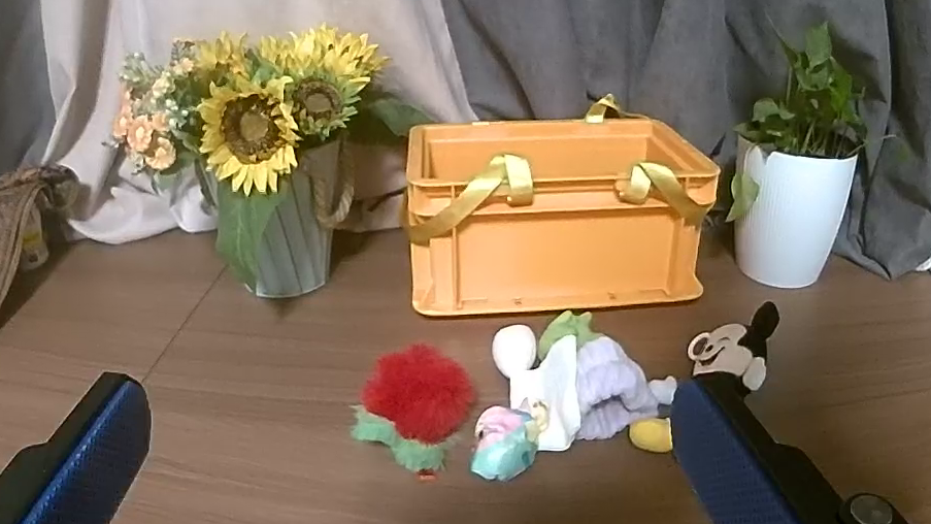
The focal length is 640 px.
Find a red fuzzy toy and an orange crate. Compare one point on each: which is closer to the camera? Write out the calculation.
Red fuzzy toy: at (418, 392), depth ≈ 42.0 cm
Orange crate: at (551, 235), depth ≈ 57.1 cm
Comparison: 42.0 < 57.1
Closer: red fuzzy toy
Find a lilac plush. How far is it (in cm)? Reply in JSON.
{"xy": [592, 387], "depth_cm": 42.0}
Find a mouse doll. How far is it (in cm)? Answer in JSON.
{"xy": [734, 351], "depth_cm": 43.2}
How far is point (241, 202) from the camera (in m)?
0.54
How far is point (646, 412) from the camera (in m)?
0.43
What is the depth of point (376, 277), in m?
0.69
